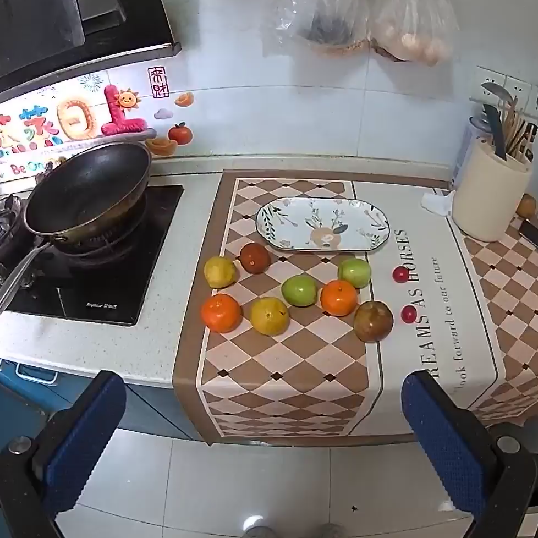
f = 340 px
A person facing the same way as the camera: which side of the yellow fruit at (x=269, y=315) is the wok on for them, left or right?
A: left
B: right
A
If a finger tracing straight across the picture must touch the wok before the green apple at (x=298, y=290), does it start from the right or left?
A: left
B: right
A
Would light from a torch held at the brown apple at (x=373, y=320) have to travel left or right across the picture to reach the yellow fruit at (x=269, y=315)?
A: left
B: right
A
